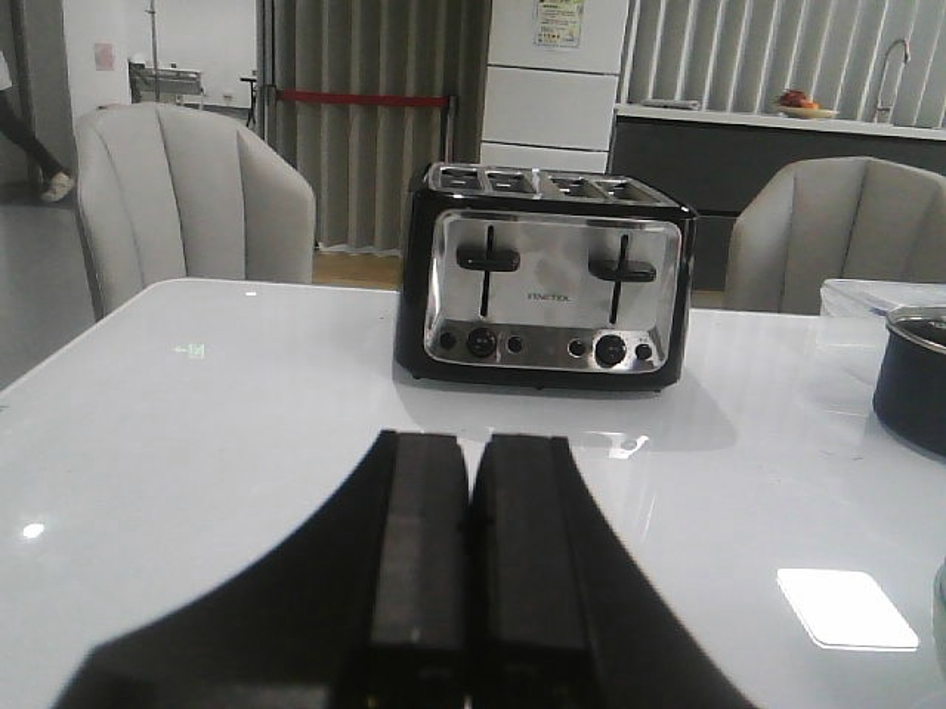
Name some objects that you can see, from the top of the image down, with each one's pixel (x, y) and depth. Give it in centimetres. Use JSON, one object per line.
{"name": "beige upholstered chair", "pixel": [164, 191], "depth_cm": 151.4}
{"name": "beige upholstered chair", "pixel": [859, 217], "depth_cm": 171.2}
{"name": "silver and black toaster", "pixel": [534, 278], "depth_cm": 63.1}
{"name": "clear plastic container", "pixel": [852, 319], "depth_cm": 78.5}
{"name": "black pot", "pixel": [909, 396], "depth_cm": 62.0}

